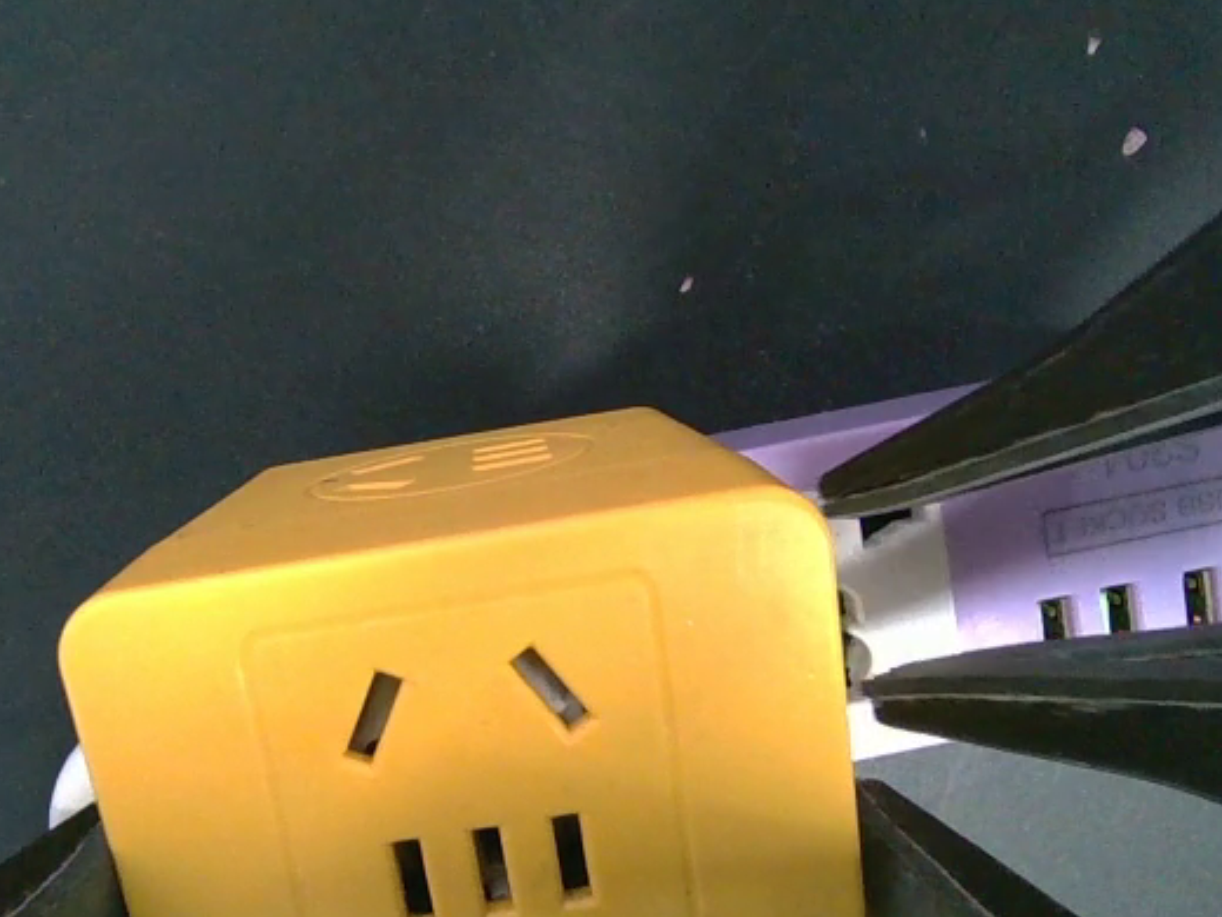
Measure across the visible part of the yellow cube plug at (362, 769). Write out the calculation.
Real size ≈ 5.8 cm
Edge pixels: (98, 792), (847, 727)
Apparent size = √((847 - 98)² + (792 - 727)²) = 752 px
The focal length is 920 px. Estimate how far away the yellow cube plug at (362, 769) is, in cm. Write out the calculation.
Distance = focal length · real size / apparent size = 920 · 5.8 / 752 = 7.1 cm
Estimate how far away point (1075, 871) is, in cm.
17.0
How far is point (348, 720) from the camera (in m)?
0.070
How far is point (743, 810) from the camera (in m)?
0.071
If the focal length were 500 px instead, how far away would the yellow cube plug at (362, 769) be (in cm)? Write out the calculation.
Distance = focal length · real size / apparent size = 500 · 5.8 / 752 = 3.9 cm
